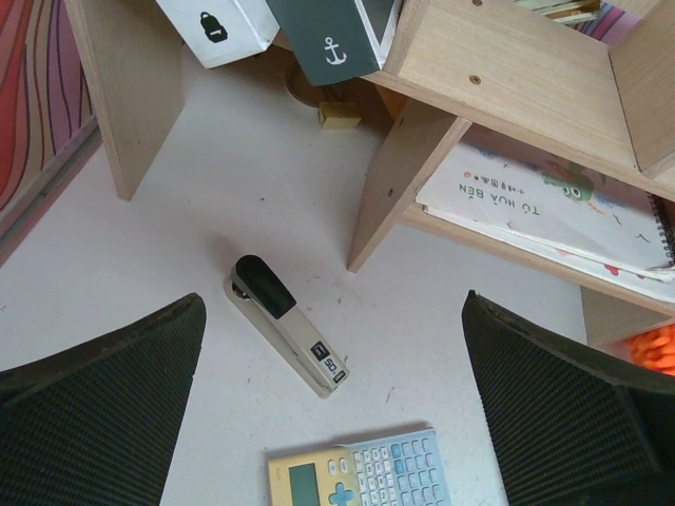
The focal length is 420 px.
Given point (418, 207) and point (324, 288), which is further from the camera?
point (324, 288)

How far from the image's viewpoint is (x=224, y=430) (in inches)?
14.07

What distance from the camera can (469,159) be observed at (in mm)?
399

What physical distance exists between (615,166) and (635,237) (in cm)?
18.8

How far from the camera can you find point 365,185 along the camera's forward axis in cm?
52.3

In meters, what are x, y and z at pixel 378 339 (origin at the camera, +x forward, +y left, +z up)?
(0.438, -0.043, -0.092)

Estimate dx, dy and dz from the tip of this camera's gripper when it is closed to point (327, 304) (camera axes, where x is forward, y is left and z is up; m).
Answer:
(0.290, 0.009, -0.037)

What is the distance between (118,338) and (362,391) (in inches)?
13.35

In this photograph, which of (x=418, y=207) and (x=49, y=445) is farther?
(x=418, y=207)

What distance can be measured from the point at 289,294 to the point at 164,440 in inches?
10.26

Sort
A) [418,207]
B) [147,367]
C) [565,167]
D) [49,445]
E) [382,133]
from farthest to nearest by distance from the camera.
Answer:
[382,133] > [565,167] > [418,207] > [147,367] > [49,445]

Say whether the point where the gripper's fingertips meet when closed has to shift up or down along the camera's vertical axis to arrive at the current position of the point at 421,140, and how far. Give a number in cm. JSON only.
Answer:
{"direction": "up", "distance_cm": 10.9}

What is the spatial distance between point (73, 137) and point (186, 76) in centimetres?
15.5

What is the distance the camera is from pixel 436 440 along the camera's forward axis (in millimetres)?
392

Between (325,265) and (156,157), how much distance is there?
0.22 meters

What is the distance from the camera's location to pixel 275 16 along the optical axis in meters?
0.20

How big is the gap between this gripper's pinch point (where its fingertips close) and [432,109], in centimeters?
23.7

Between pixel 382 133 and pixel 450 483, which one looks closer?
pixel 450 483

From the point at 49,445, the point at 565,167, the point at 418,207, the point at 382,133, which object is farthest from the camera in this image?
the point at 382,133

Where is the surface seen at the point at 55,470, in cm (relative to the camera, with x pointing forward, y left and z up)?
(7.2, 4.9, -3.8)

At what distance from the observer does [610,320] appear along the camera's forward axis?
491 millimetres

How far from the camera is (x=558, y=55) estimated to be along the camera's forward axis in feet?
1.04

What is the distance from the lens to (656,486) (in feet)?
0.21

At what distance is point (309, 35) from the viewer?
0.656ft

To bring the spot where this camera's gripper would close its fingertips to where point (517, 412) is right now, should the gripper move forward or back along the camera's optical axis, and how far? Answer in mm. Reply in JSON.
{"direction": "back", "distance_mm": 45}

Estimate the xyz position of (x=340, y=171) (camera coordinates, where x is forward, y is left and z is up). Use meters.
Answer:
(0.527, -0.003, 0.103)

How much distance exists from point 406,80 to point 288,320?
221 mm
